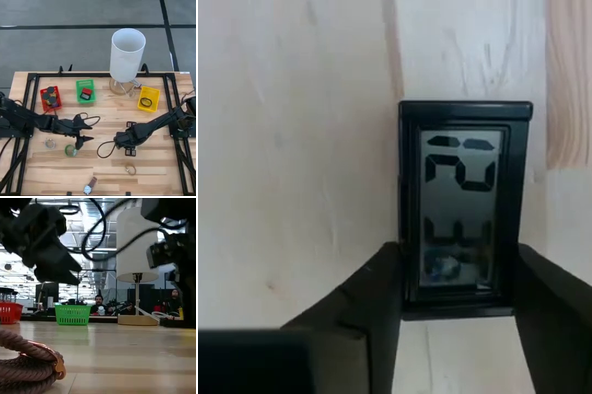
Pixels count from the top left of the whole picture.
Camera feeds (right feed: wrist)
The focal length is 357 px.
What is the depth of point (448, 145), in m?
0.096
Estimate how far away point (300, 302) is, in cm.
12.0
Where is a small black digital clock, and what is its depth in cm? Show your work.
Pixel: (466, 164)
Opposite edges: (462, 317), (465, 102)
Size in pixels = √((465 − 462)² + (317 − 102)²) = 215 px
Physical size ≈ 6.1 cm
Depth = focal length × physical size / size in pixels = 357 × 6.1 / 215 = 10.1 cm
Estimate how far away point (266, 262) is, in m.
0.116
